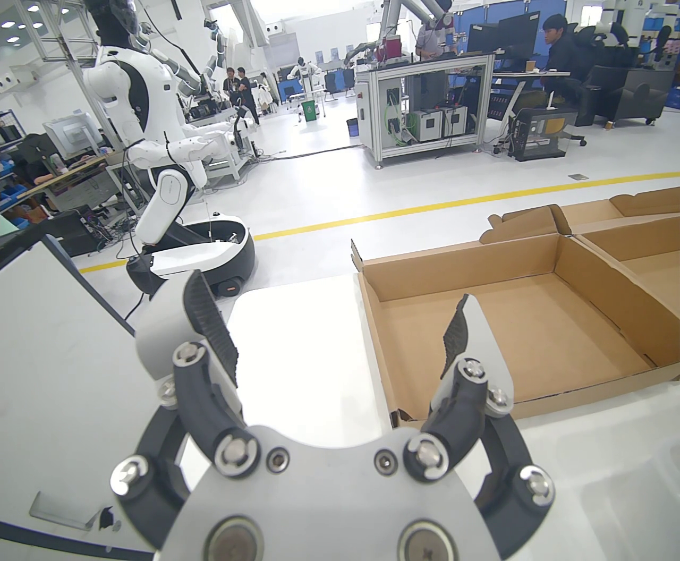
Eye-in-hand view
> Along the camera's optical axis, how much farther is the spot at pixel (312, 144) than the spot at pixel (566, 199)? [metres]
2.30
> Is the spot at pixel (525, 217) nearer than 0.2 m to the camera or not? Answer yes or no.
no
> I want the one farther from the camera, the spot at pixel (441, 371) or the spot at pixel (380, 86).
spot at pixel (380, 86)
> Of the spot at pixel (327, 128) and the spot at pixel (598, 308), which sits deeper in the scene?
spot at pixel (327, 128)
> Estimate the distance that separates the spot at pixel (566, 199) and the spot at pixel (312, 144). [metres]
3.51
